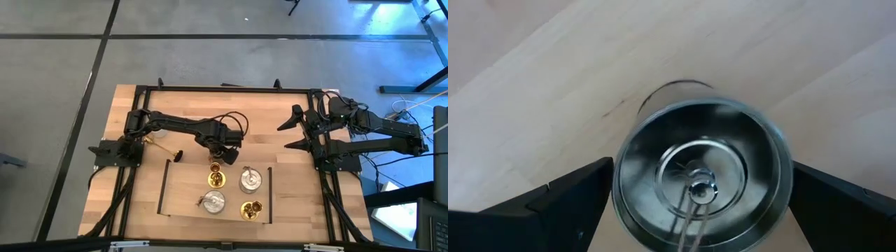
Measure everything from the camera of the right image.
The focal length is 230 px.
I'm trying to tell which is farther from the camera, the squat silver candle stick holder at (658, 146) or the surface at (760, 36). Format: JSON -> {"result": "surface at (760, 36)"}
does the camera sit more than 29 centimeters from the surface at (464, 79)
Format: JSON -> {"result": false}
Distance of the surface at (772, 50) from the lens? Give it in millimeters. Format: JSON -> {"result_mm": 163}
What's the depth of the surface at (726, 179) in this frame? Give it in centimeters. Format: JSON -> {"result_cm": 9.3}
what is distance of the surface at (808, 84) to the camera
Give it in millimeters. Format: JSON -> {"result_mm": 171}
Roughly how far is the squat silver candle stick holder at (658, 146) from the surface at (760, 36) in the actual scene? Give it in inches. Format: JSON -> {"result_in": 4.8}
